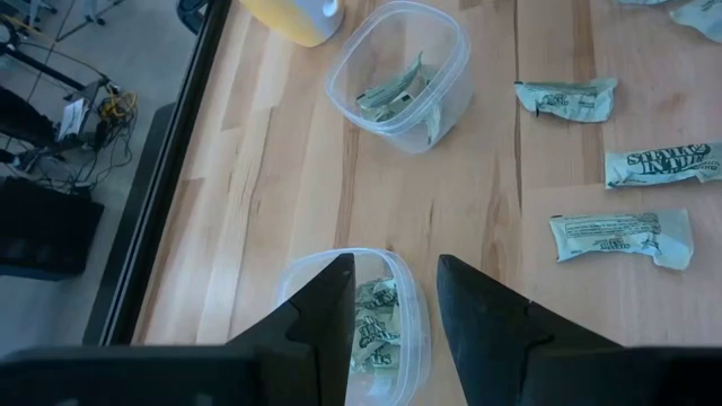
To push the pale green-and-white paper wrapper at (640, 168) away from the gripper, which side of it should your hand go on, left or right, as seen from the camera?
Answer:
Left
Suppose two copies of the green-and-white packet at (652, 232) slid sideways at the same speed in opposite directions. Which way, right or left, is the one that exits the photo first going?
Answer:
Right
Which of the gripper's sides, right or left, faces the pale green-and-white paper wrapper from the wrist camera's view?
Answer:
Right
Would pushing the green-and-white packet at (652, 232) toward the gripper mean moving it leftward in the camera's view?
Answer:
Yes
